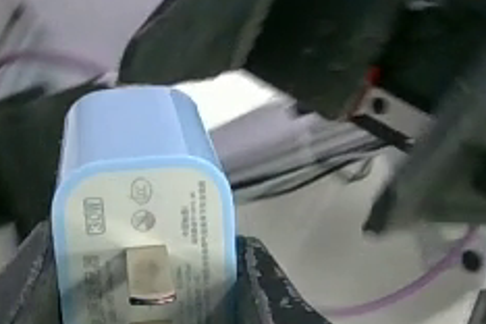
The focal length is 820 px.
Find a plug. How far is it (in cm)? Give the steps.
Position in the image: (144, 200)
Edges: (57, 253), (233, 237)
Apparent span = sqrt((233 - 57)^2 + (253 - 237)^2) = 177 px
True span ≈ 2.7 cm
Depth = focal length * true span / apparent span = 820 * 2.7 / 177 = 12.5 cm
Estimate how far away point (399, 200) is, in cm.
18.3
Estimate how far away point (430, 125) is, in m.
0.19
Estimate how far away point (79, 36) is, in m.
0.78
